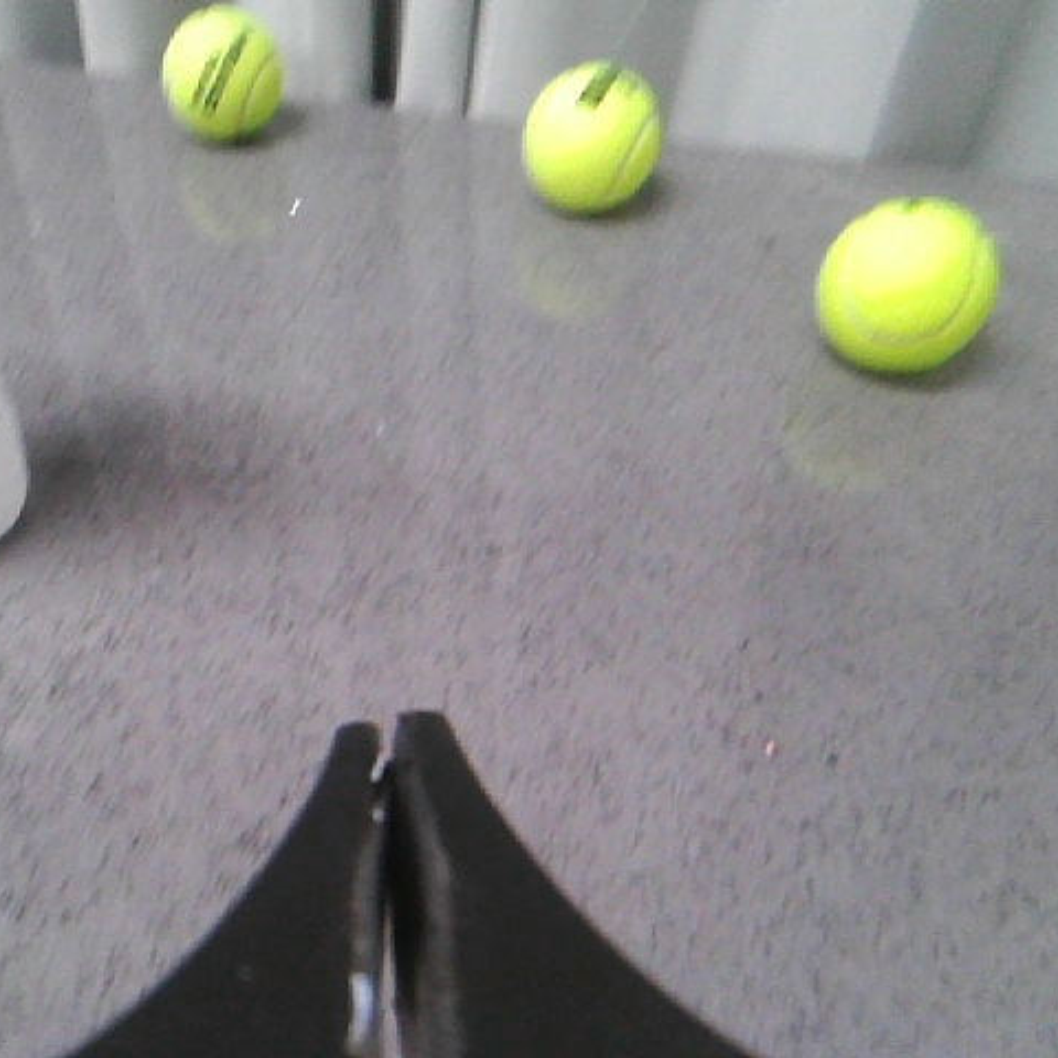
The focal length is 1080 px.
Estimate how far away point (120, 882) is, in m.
0.287
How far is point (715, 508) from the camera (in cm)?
39.6
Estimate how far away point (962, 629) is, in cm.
35.2
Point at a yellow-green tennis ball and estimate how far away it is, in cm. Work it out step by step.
Position in the image: (909, 276)
Endpoints: (909, 199), (909, 371)
Apparent size = 371 − 199 = 172 px
Real size ≈ 6.7 cm
Distance from the camera = focal length × real size / apparent size = 1080 × 6.7 / 172 = 42.1 cm
